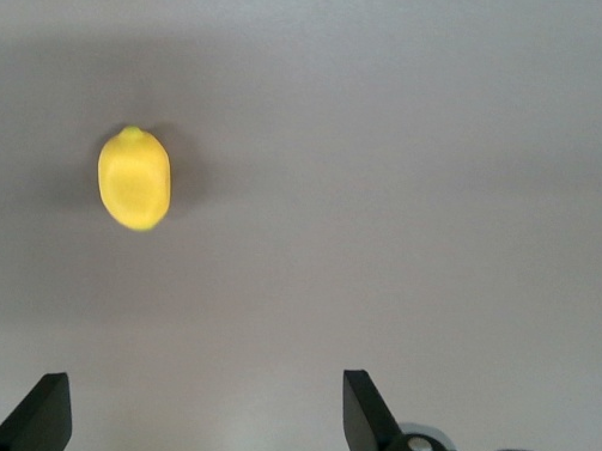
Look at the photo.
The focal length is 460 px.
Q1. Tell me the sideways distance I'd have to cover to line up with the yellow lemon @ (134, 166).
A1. Something like 2.8 in to the left.

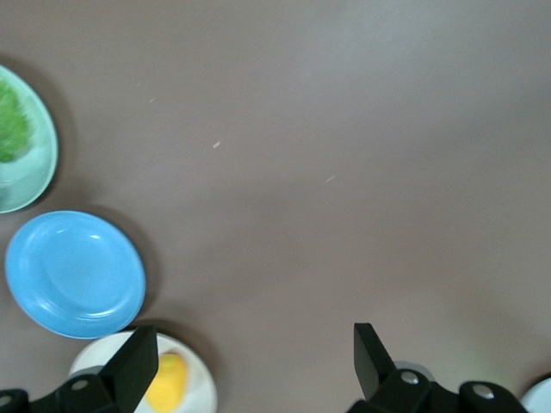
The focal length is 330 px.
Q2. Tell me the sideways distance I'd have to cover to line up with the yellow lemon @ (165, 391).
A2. Something like 5.7 in to the left.

